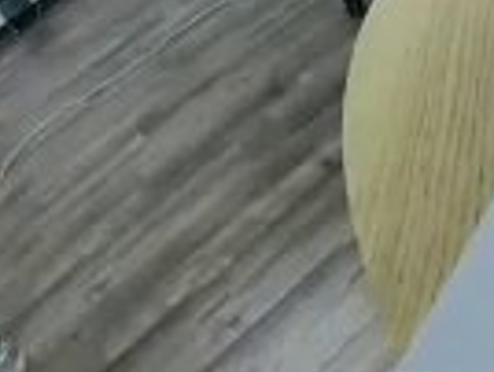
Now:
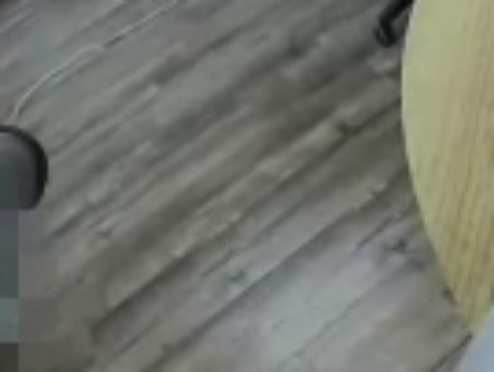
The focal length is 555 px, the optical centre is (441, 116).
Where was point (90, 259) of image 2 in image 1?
[85, 314]
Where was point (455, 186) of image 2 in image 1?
[392, 218]
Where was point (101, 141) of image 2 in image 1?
[90, 195]
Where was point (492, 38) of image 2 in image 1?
[429, 66]
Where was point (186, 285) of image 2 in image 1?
[182, 333]
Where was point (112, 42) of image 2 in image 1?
[95, 95]
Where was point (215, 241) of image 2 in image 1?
[209, 287]
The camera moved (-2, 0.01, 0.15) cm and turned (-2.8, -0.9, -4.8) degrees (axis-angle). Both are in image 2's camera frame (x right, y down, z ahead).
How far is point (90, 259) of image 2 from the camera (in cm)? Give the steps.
Match in image 1: (85, 314)
Lens distortion: too large to triangulate
Estimated depth ~ 123.7 cm
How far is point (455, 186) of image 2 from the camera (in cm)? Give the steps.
Match in image 1: (392, 218)
Lens distortion: small
Corrected for the turn = (392, 218) rotated by (2.8, 0.9, 4.8) degrees = (394, 186)
Disparity in x = 394 - 455 = -61 px
Pixels from centre = 394 - 441 = -47 px
Depth = (focal length * move right - pixels from centre * move ahead) / disparity = (555 * (-2) - (-47) * 0.15) / (-61) = (-1110 - (-7.05)) / (-61) = -1102.95 / (-61) = 18.1 cm
